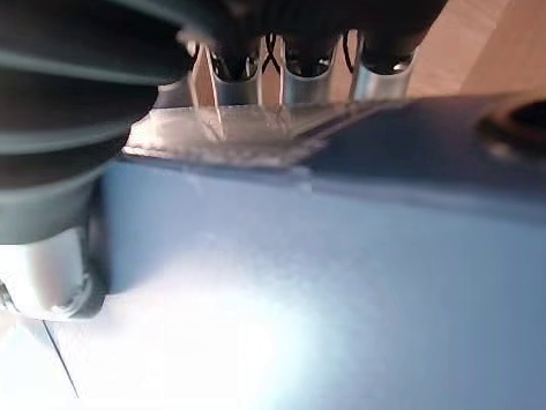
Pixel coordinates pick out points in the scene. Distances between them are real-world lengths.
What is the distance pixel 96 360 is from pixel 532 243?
0.378 feet

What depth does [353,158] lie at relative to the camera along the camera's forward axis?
57 millimetres

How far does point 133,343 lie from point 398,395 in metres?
0.068

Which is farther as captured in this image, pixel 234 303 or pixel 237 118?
pixel 237 118

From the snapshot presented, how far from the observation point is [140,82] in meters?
0.066

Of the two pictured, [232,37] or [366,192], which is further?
[232,37]

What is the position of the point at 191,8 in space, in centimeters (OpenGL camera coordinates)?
(-1.3, 3.1, -6.1)

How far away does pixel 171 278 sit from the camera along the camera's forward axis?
3.02 inches

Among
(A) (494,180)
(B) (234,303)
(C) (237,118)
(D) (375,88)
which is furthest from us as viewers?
(D) (375,88)

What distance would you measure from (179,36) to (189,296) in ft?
0.163

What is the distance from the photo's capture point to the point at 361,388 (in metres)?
0.059

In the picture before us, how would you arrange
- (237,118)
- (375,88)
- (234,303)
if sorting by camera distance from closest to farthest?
(234,303)
(237,118)
(375,88)

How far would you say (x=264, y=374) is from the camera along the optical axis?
6.9 centimetres

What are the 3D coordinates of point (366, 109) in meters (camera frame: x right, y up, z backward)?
(0.018, 0.019, -0.080)

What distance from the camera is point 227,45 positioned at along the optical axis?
8.0 centimetres

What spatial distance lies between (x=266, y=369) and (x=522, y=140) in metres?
0.054

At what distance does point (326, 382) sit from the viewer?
0.062 meters

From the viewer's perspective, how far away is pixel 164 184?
0.232ft

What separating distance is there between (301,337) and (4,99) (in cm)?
6.1

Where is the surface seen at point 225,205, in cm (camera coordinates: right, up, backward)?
(-0.8, 0.0, -6.4)

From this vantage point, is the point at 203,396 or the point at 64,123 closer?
the point at 64,123

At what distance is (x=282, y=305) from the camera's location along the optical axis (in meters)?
0.063

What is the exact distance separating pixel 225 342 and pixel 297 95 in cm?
10.0
